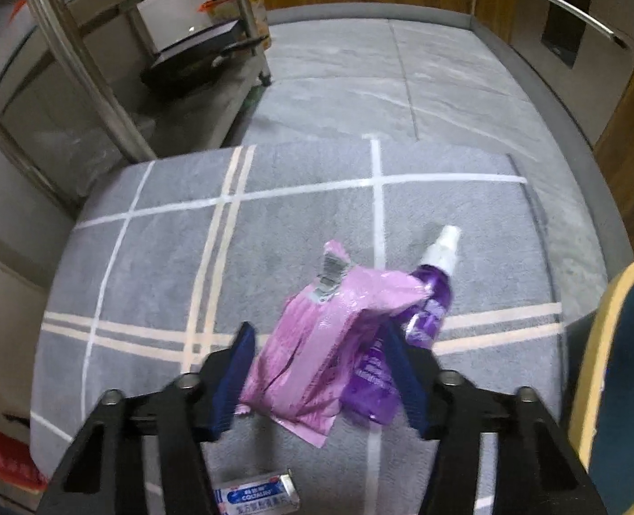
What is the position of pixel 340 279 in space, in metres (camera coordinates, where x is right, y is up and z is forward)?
(0.011, -0.010, 0.127)

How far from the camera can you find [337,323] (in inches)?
4.53

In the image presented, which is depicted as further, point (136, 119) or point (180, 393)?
point (136, 119)

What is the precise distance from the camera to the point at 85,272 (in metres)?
0.21

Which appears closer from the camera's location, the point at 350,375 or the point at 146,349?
the point at 350,375

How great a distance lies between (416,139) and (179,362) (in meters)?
0.59

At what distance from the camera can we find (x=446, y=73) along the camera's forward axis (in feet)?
2.19

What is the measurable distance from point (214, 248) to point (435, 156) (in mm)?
199

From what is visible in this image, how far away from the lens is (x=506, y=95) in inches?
23.53

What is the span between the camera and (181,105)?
54.6 cm

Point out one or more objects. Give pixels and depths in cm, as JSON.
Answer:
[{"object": "pink pouch", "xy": [320, 343], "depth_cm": 11.6}]

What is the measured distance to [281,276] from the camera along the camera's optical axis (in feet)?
0.61

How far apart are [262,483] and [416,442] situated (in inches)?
3.67

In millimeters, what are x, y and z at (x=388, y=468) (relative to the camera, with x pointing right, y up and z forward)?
(41, -123, 121)

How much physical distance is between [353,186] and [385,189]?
2.5 centimetres

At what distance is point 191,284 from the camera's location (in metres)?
0.19

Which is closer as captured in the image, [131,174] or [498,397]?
[498,397]

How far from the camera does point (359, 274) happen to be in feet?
0.41
